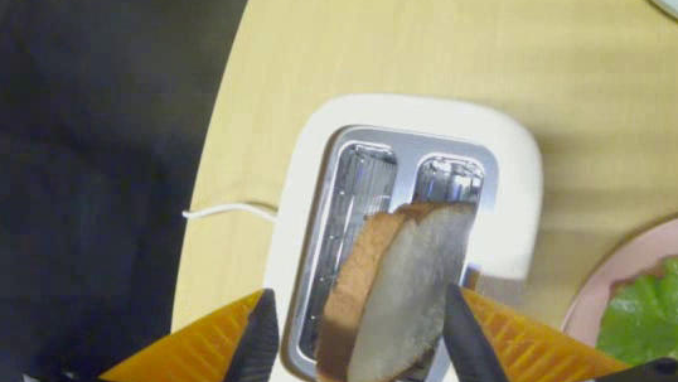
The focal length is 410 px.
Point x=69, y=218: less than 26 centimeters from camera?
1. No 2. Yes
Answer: 1
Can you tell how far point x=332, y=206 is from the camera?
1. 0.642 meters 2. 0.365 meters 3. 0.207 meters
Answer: 3
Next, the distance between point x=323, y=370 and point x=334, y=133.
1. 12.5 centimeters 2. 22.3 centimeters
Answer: 1
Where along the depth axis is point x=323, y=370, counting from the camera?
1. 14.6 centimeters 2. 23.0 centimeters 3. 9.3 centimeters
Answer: 1
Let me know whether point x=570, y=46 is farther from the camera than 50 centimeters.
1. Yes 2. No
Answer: 2
